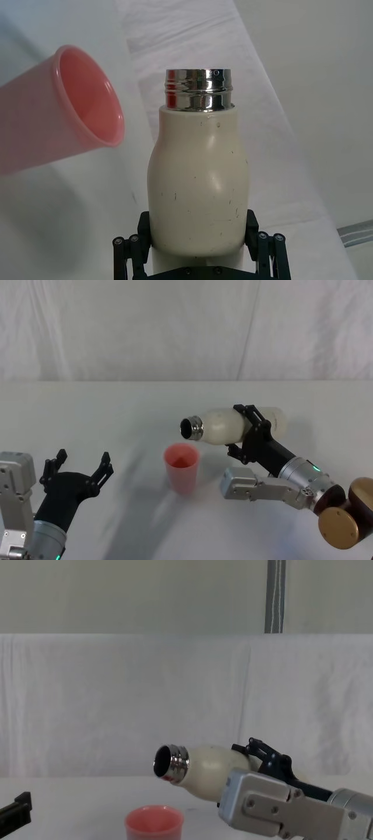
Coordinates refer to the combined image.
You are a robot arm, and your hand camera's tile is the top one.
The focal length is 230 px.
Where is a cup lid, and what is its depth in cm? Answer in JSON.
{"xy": [61, 107], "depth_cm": 11.7}
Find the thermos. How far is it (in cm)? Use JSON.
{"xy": [199, 184], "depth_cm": 12.7}
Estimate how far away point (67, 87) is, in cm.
16.2
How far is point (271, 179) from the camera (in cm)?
50.5
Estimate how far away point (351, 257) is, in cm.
63.3
